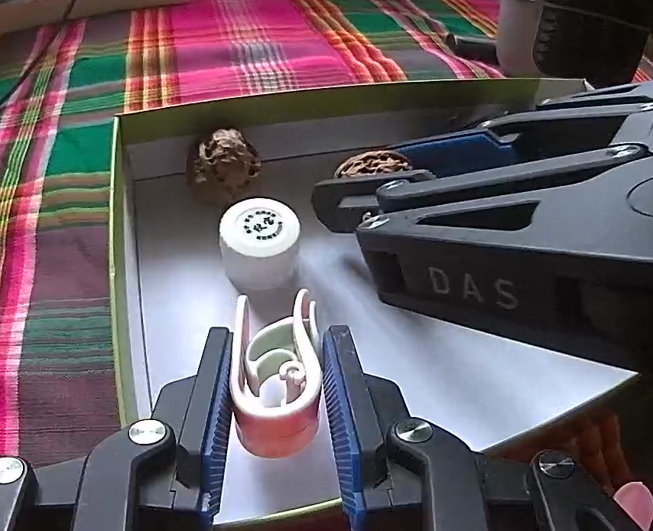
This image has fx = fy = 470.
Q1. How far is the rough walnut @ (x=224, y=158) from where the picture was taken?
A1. 6 in

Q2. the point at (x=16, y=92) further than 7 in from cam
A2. Yes

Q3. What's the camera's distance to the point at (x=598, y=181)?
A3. 3 in

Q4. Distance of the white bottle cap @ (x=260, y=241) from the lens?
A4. 6 in

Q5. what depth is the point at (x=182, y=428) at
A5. 3 in

